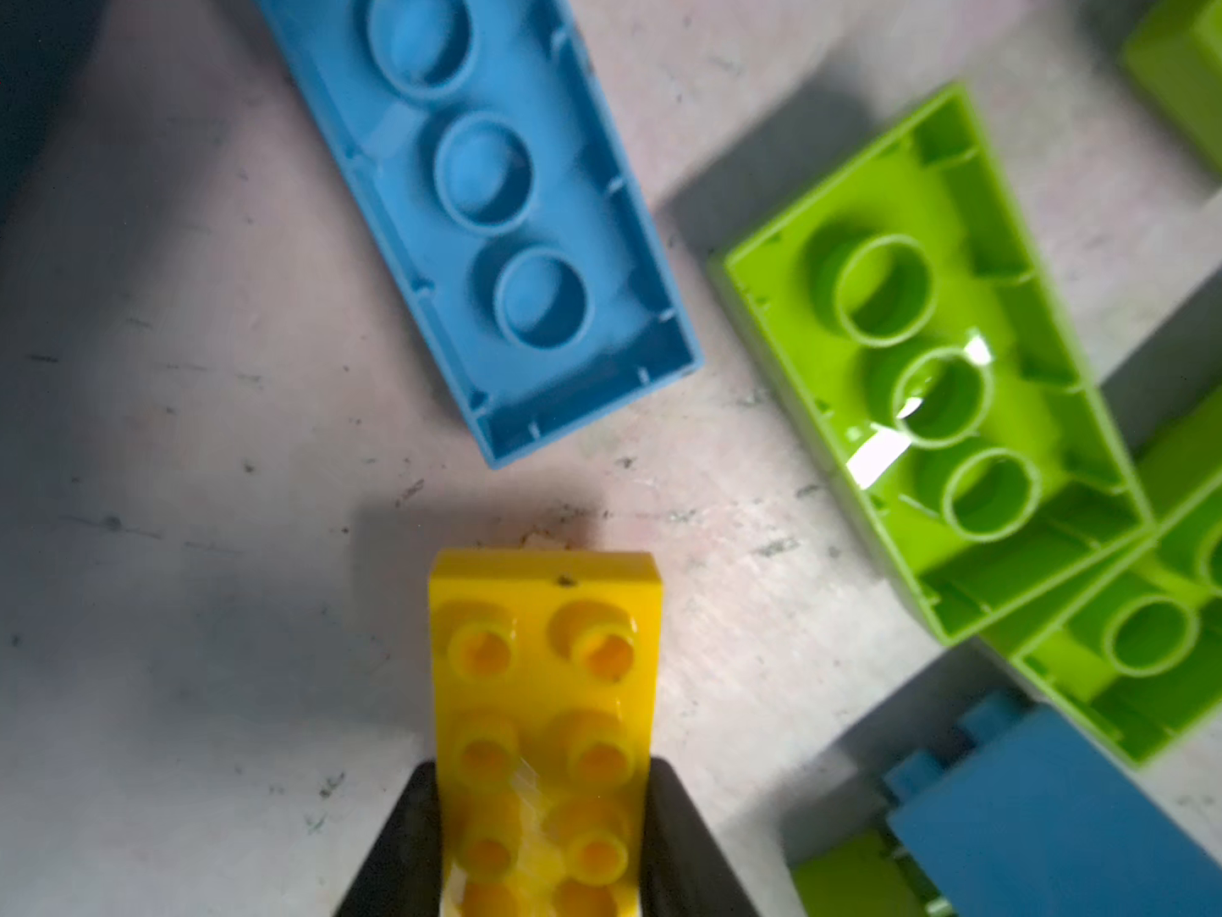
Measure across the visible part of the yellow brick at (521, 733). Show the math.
Actual size ≈ 3.0 cm
Opposite edges: (437, 733), (650, 733)
Size in pixels = 650 − 437 = 213 px
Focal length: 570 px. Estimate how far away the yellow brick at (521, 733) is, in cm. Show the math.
Distance = focal length × actual size ÷ size in pixels = 570 × 3.0 ÷ 213 = 8.0 cm
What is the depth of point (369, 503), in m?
0.093
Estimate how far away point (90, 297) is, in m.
0.085
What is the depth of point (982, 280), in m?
0.075
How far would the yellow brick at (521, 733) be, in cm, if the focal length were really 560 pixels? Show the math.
Distance = focal length × actual size ÷ size in pixels = 560 × 3.0 ÷ 213 = 7.9 cm
